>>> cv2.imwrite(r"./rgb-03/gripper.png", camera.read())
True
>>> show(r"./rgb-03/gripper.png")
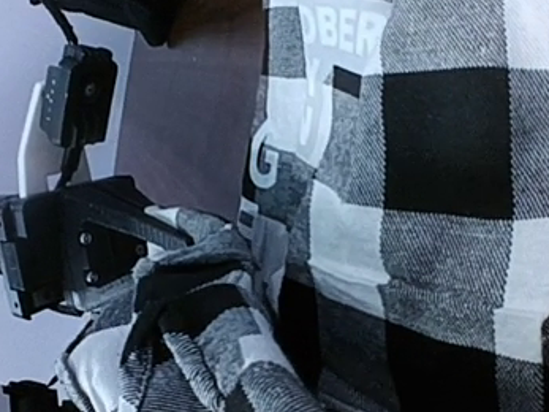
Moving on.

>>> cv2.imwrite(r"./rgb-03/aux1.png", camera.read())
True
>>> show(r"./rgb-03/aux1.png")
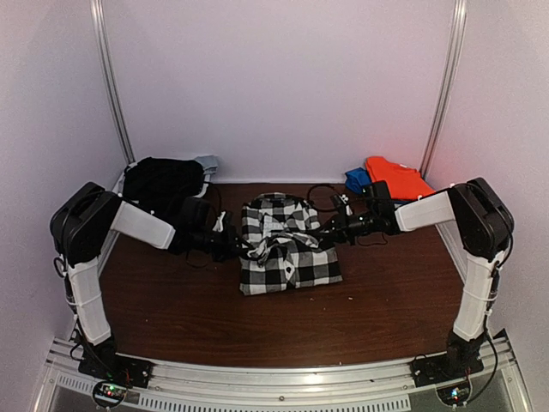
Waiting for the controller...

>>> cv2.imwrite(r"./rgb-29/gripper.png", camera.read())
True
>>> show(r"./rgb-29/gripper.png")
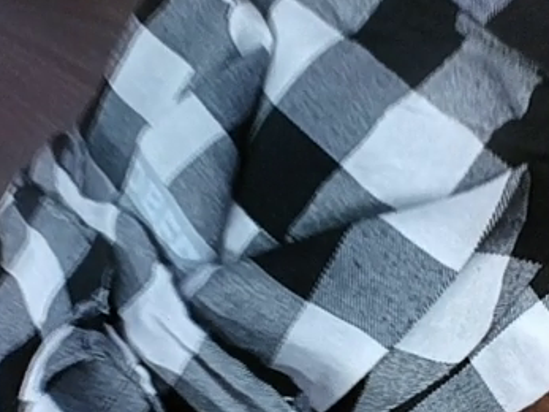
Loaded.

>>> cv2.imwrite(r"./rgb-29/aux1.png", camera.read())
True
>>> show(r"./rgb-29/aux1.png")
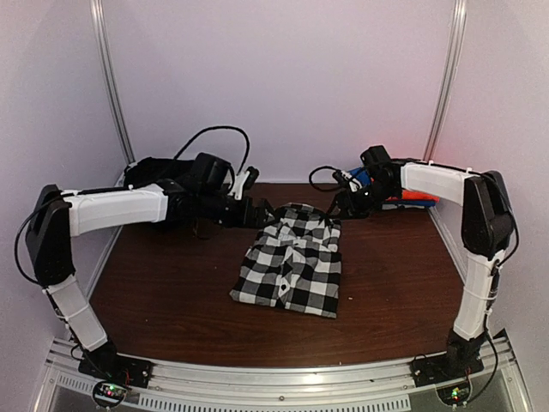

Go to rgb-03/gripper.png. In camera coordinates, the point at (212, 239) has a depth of 25.0 cm.
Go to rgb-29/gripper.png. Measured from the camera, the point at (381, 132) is 18.9 cm away.
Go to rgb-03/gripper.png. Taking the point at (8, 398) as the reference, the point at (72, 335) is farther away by 25.7 cm.
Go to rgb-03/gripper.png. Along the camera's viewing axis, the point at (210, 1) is 40.0 cm out.
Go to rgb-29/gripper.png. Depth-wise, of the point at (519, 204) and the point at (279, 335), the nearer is the point at (519, 204).
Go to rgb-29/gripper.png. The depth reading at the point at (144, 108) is 24.7 cm.
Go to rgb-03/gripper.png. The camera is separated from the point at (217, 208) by 35.5 cm.
